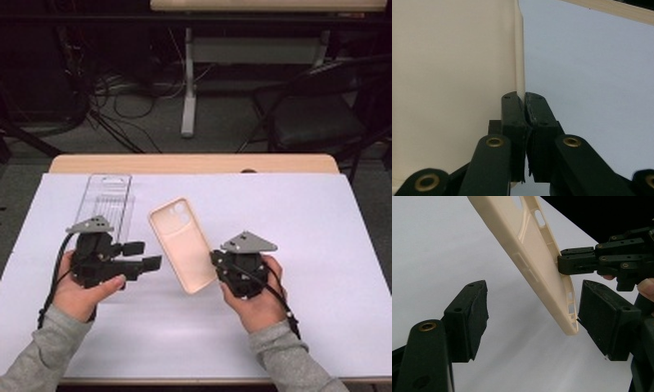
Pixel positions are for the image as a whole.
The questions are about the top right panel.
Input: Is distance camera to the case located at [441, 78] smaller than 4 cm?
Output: No
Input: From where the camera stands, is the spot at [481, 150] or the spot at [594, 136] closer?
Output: spot at [481, 150]
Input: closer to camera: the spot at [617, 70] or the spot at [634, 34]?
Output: spot at [617, 70]
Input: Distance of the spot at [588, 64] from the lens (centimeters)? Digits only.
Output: 27.4
